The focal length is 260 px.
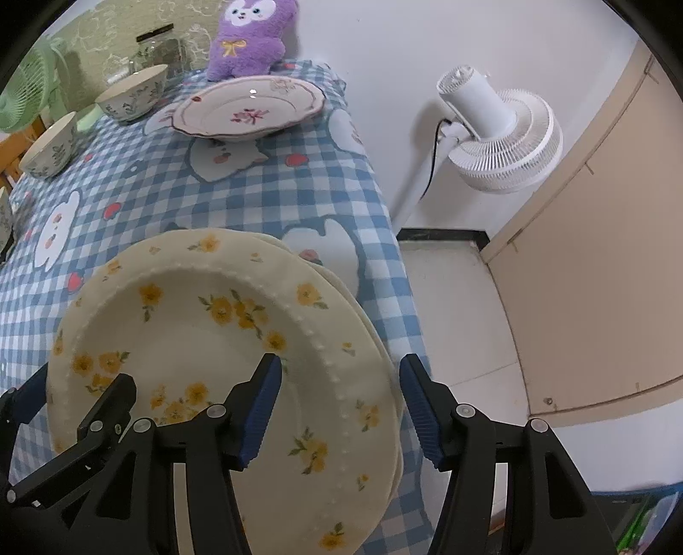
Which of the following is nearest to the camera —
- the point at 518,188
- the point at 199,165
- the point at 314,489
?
the point at 314,489

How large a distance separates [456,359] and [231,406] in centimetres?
102.5

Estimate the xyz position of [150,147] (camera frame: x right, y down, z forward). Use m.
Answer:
(-0.224, -0.173, 0.215)

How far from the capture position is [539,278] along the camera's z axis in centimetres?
83.6

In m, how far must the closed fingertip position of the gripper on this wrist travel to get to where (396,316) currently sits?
0.060

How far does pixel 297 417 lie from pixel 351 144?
0.828ft

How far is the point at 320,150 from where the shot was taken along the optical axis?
0.234 metres

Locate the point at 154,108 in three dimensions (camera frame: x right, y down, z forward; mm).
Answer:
(-292, -291, 258)

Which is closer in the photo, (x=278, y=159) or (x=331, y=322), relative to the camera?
(x=331, y=322)

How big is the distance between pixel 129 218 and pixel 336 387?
8.92 inches

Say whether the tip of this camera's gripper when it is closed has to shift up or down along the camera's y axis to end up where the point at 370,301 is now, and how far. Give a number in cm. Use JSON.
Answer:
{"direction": "up", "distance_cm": 3.1}

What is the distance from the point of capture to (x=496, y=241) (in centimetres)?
105.7

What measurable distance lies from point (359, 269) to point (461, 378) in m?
0.937

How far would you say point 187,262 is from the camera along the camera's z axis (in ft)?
0.406

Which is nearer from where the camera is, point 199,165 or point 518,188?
point 199,165

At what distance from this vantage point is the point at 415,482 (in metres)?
0.128

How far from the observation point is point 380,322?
6.64 inches

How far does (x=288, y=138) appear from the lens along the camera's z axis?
0.784 feet

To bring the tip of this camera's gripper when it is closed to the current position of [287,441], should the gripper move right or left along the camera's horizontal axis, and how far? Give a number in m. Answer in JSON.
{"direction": "left", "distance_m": 0.026}

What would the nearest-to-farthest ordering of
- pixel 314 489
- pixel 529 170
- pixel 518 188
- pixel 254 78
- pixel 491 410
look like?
pixel 314 489 → pixel 254 78 → pixel 529 170 → pixel 518 188 → pixel 491 410

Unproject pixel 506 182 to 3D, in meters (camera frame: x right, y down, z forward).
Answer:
(0.314, -0.209, 0.391)

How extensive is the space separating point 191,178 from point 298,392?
209mm

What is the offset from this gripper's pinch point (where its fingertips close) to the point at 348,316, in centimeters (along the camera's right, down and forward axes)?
(0.3, -2.6, -1.0)

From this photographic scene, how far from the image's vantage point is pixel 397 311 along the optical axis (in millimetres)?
174

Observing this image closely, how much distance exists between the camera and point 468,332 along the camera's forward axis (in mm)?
999

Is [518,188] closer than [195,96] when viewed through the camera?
No

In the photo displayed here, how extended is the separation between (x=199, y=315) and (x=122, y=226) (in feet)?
0.458
